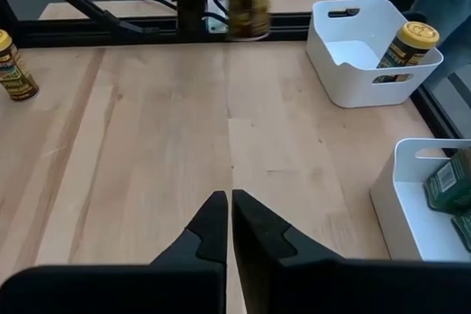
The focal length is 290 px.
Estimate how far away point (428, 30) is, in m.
0.399
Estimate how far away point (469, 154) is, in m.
0.304
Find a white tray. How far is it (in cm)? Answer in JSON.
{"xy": [432, 234], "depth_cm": 33.3}
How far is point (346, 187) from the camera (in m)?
0.377
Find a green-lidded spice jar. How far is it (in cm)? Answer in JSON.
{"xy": [454, 184], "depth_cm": 31.7}
